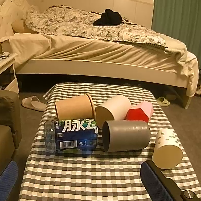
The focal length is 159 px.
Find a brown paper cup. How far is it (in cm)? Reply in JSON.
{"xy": [74, 107], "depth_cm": 37.0}
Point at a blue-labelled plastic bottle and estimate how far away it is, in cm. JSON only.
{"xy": [70, 136], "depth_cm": 31.3}
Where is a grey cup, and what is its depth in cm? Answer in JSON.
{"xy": [126, 135], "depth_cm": 31.7}
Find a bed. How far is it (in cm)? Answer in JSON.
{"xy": [97, 49], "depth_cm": 123.3}
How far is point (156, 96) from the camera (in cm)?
155.7
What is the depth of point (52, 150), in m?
0.316
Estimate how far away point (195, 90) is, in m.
1.295
